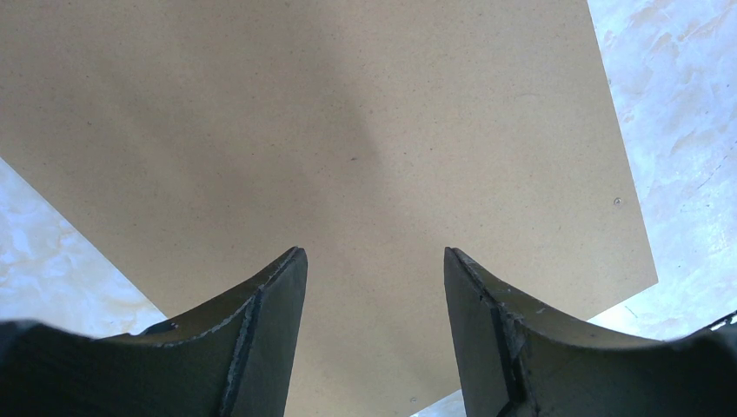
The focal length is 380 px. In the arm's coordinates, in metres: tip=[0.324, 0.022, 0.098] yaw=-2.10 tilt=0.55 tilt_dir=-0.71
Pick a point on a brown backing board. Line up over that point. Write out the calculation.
Brown backing board: pixel (377, 132)
Spot straight below the gripper: (359, 197)
Gap right in the image ≈ 0.011 m
Gap up in the image ≈ 0.037 m
Image right, in the arm's axes = (cos(yaw), sin(yaw)) = (cos(-2.10), sin(-2.10)) = (-0.505, -0.863)
Image up, in the arm's axes = (-sin(yaw), cos(yaw)) = (0.863, -0.505)
Move = gap right · image right + gap up · image up = 0.011 · (-0.505, -0.863) + 0.037 · (0.863, -0.505) = (0.026, -0.028) m
Goal = tip + move = (0.324, 0.022) + (0.026, -0.028) = (0.350, -0.006) m
Distance to move = √(0.026² + (-0.028)²) = 0.038 m
Lined up to begin with (within 0.02 m)? 0.038 ≥ 0.02, so no
